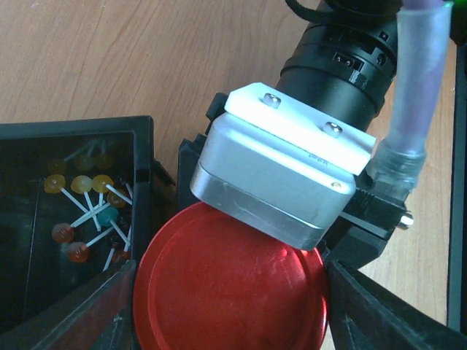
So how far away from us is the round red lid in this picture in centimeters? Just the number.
8.8
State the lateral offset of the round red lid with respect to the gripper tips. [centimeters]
left 0.4
